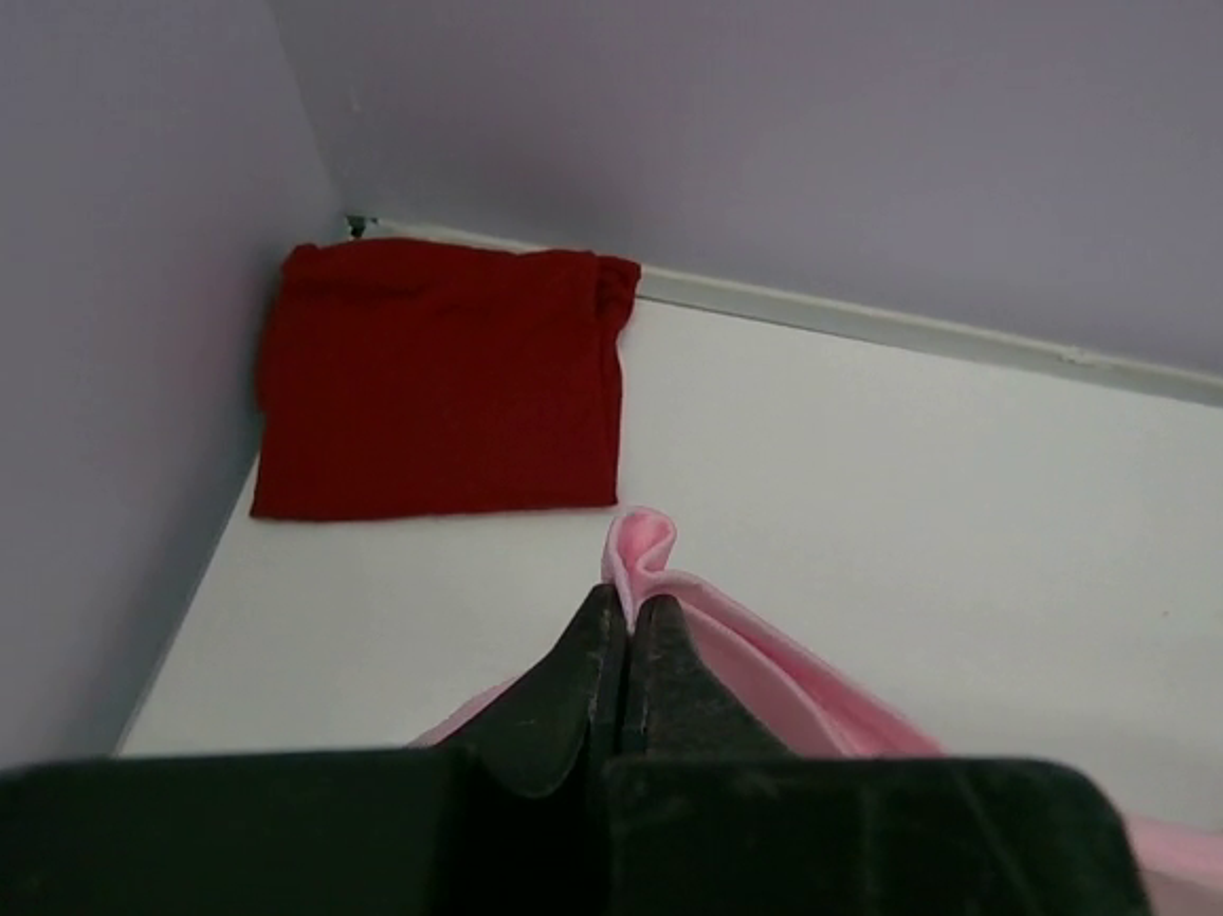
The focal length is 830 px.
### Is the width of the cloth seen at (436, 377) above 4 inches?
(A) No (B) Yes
B

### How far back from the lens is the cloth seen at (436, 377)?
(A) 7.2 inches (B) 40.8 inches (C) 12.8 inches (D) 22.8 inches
D

